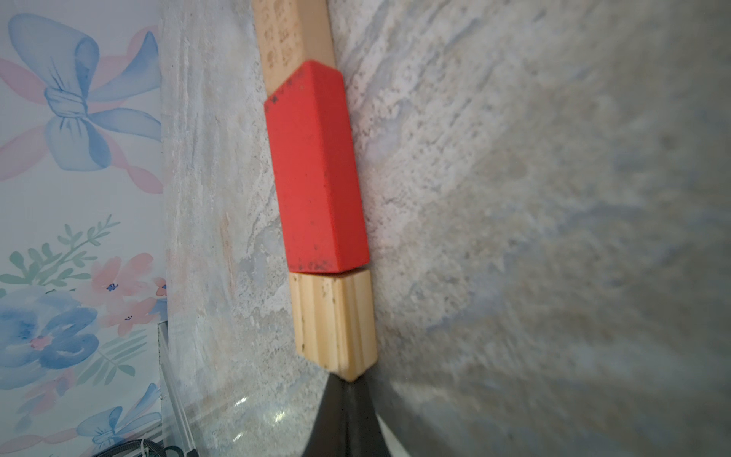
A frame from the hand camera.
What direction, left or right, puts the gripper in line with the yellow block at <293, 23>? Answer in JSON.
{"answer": "left"}
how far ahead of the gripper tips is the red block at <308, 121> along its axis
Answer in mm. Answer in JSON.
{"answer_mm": 22}
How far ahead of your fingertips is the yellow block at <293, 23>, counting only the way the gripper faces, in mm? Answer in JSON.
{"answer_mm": 36}
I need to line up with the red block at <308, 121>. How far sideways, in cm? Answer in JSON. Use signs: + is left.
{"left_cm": 1.3}
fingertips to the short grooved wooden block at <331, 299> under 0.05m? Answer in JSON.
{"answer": true}
